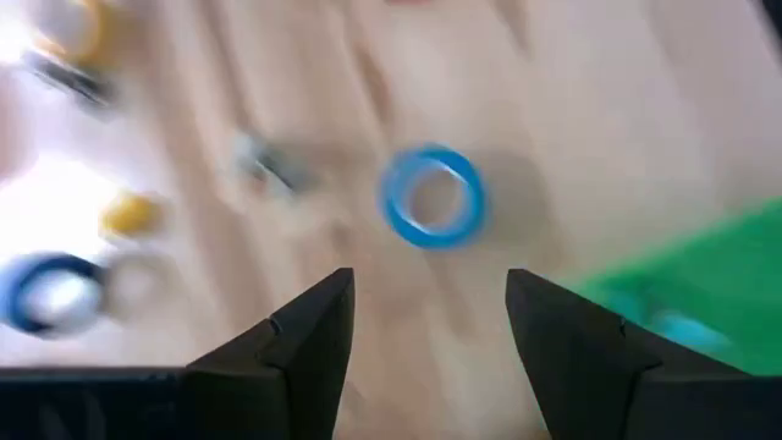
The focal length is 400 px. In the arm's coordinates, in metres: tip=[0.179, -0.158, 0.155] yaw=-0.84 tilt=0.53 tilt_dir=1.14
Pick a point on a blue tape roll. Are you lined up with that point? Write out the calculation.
Blue tape roll: at (419, 163)
Going straight down, the gripper lands at: (465, 284)
Gap right in the picture ≈ -0.026 m
Gap up in the picture ≈ 0.078 m
Picture right, in the arm's axes = (cos(yaw), sin(yaw)) = (cos(-0.84), sin(-0.84)) = (0.667, -0.745)
Picture up, in the arm's axes = (-sin(yaw), cos(yaw)) = (0.745, 0.667)
Move = gap right * picture right + gap up * picture up = -0.026 * (0.667, -0.745) + 0.078 * (0.745, 0.667) = (0.041, 0.071) m
Target = tip + move = (0.179, -0.158) + (0.041, 0.071) = (0.220, -0.087) m
Length of the move = sqrt(0.041^2 + 0.071^2) = 0.082 m
Lined up (within 0.02 m)? 0.082 >= 0.02, so no
